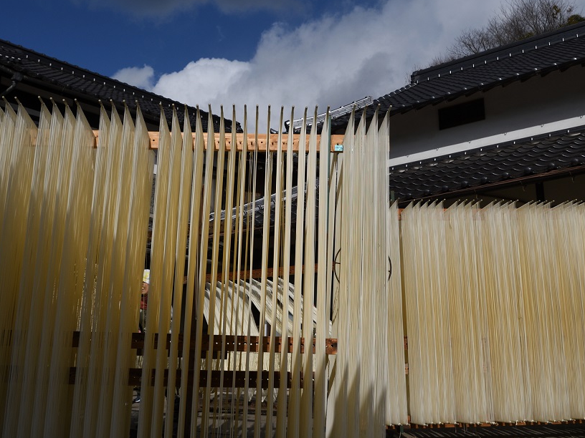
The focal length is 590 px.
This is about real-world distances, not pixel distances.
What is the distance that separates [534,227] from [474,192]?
2343 mm

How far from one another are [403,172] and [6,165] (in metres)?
7.18

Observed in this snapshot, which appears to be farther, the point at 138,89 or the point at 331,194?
the point at 138,89

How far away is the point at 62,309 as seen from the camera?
3.37 metres

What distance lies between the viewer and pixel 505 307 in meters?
5.04

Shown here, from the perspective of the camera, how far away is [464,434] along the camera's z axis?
5.47 m

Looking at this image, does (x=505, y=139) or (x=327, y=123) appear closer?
(x=327, y=123)

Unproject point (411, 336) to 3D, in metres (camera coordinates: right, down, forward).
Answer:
(0.98, 0.96, 4.90)

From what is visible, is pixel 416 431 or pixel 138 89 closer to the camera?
pixel 416 431

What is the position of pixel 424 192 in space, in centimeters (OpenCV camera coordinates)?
(174, -36, 781)

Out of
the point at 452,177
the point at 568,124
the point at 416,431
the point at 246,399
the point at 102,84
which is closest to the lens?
the point at 246,399

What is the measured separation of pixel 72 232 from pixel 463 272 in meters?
3.19

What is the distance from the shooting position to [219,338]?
3.42 m

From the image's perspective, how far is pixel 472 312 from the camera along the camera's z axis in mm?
5000

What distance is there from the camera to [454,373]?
4911 millimetres

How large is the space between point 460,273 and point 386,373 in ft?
6.35

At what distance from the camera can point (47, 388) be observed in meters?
3.30

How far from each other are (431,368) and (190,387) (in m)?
2.18

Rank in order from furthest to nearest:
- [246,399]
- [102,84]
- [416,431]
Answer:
[102,84], [416,431], [246,399]

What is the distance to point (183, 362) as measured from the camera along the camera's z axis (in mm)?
3318

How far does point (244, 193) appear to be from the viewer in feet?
11.7

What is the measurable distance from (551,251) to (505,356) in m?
1.02

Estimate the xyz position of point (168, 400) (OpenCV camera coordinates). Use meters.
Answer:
(-0.69, 1.01, 3.27)
